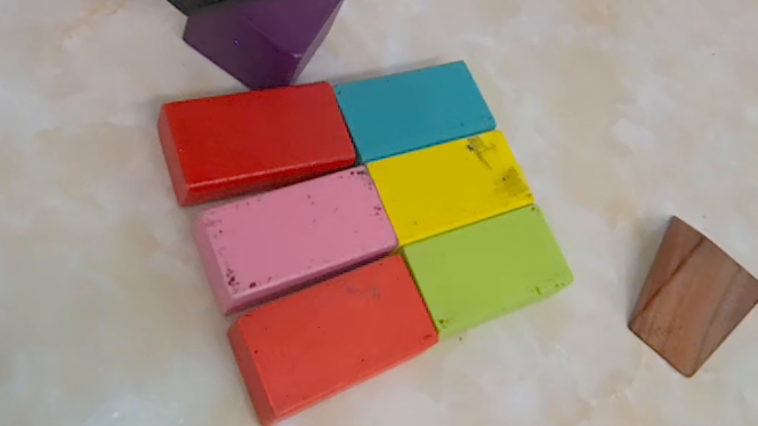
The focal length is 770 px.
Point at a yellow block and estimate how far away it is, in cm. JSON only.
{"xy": [449, 186], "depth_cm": 27.0}
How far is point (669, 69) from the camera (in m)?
0.363
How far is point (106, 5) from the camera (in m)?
0.273
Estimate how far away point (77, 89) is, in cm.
25.4
